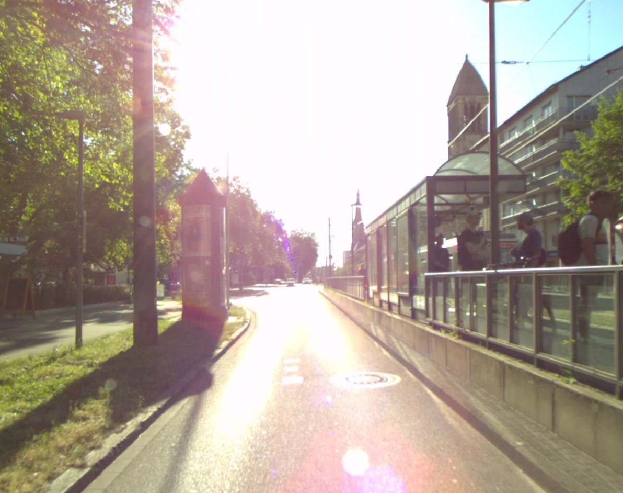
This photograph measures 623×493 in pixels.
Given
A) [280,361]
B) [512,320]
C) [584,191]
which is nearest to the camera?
[512,320]

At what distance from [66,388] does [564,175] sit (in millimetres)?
47108

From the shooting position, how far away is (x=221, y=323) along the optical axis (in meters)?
16.0

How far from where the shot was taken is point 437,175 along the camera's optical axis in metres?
8.83

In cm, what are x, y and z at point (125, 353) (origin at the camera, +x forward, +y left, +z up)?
(952, 384, -220)

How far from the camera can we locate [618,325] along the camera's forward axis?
3.31 meters

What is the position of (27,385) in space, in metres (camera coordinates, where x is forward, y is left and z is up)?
(6.51, 4.04, -1.98)

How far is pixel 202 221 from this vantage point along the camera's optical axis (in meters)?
16.1

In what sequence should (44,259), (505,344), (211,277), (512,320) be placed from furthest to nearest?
1. (44,259)
2. (211,277)
3. (505,344)
4. (512,320)

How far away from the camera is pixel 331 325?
1490 centimetres

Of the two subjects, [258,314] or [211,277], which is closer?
[211,277]

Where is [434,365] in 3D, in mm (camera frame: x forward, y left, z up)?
(7468, -1933, -1897)

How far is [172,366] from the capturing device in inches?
334

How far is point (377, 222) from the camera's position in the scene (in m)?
14.6

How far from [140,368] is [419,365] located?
479 centimetres

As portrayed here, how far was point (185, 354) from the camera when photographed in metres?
9.77

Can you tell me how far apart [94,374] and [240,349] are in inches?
154

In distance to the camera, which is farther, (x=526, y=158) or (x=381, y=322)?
(x=526, y=158)

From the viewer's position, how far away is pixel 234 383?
7498 mm

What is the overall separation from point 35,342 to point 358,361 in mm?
7476

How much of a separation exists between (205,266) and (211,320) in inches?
72.7

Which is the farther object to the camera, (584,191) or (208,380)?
(584,191)

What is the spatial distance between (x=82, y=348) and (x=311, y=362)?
4.82 meters
